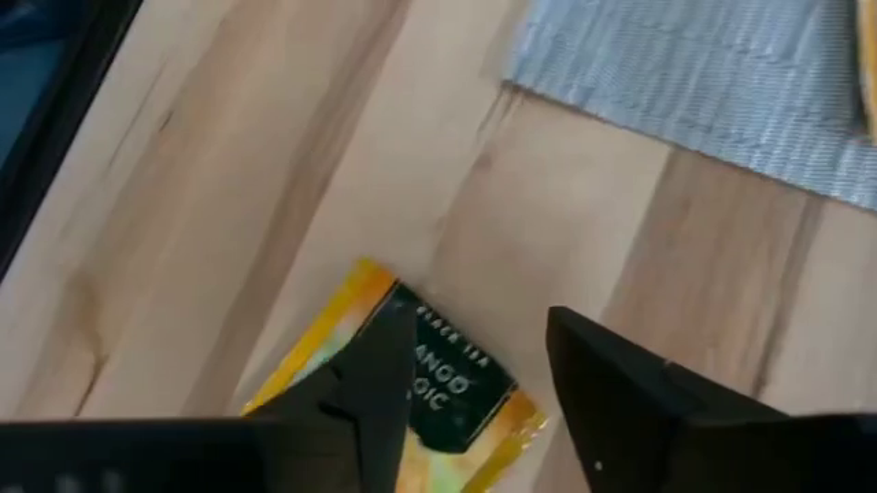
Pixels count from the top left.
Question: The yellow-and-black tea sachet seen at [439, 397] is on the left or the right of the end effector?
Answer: left

